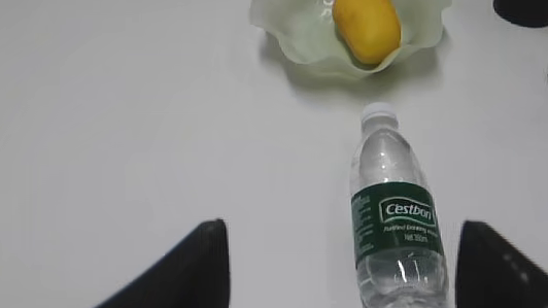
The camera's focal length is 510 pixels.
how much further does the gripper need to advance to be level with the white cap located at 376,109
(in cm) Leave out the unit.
30.5
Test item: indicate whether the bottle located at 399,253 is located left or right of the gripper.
right
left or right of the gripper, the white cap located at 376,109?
right
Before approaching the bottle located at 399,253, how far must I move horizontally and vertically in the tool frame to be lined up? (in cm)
4.2 to the right, 12.4 down
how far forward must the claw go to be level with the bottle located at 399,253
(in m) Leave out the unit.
0.180
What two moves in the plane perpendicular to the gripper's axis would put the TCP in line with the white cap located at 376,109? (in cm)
3.5 to the right, 6.8 down
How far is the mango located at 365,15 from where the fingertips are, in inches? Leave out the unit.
16.5
